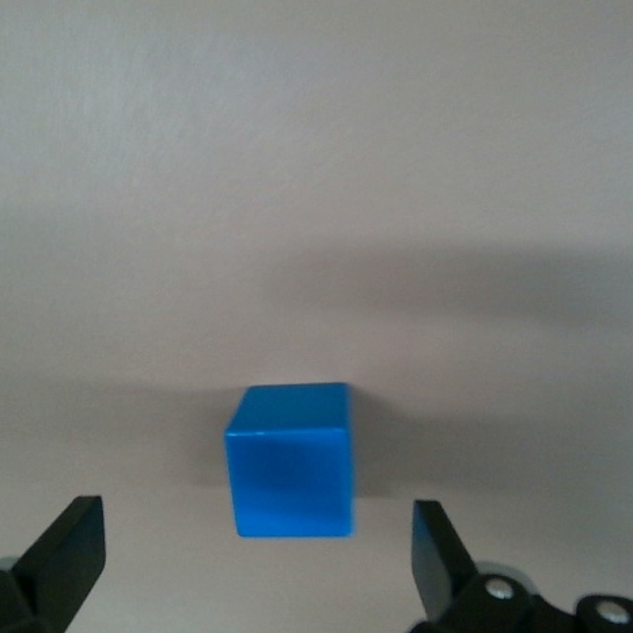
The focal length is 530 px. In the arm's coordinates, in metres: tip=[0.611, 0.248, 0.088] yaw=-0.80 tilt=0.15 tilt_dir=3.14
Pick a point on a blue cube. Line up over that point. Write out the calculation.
Blue cube: pixel (290, 458)
Spot straight below the gripper: (281, 446)
Error right in the image ≈ 0.004 m
Error up in the image ≈ -0.005 m
Image right, in the arm's axes = (cos(yaw), sin(yaw)) = (cos(-0.80), sin(-0.80)) = (0.697, -0.717)
Image up, in the arm's axes = (-sin(yaw), cos(yaw)) = (0.717, 0.697)
Move = error right × image right + error up × image up = 0.004 × (0.697, -0.717) + (-0.005) × (0.717, 0.697) = (-0.001, -0.006) m
New position = tip + move = (0.611, 0.248) + (-0.001, -0.006) = (0.610, 0.242) m
Distance to move = √((-0.001)² + (-0.006)²) = 0.006 m
Lined up before the move (within 0.02 m)? 0.006 < 0.02, so yes
